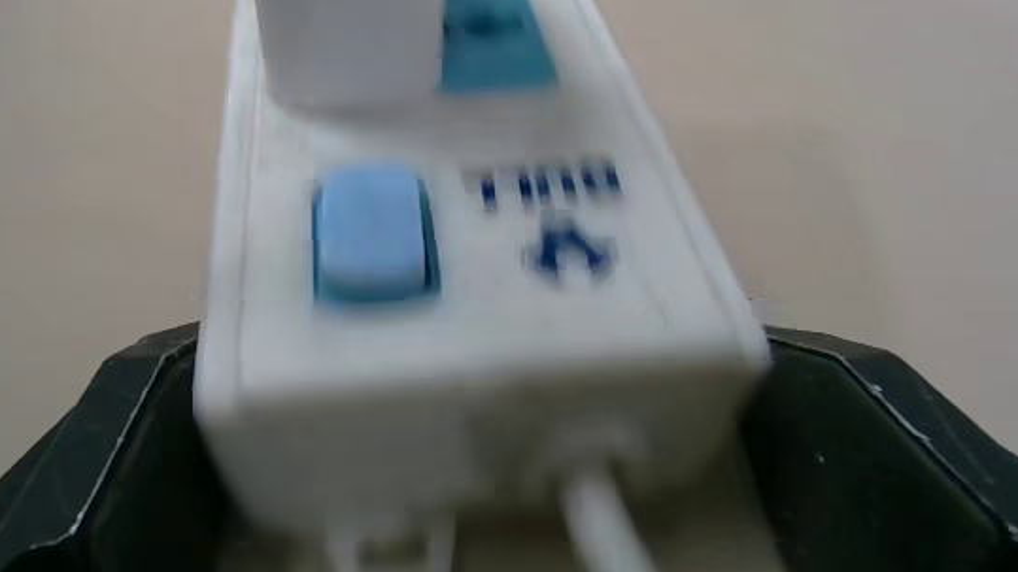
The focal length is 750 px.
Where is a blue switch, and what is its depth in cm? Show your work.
Position in the image: (373, 233)
Edges: (314, 236), (431, 230)
Apparent span = √((431 - 314)² + (236 - 230)²) = 117 px
Real span ≈ 1.2 cm
Distance from the camera = focal length · real span / apparent span = 750 · 1.2 / 117 = 7.7 cm
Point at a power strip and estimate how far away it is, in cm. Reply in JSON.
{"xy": [475, 293], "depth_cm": 7.5}
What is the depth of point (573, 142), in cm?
9.0
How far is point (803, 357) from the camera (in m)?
0.078
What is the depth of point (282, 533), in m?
0.084
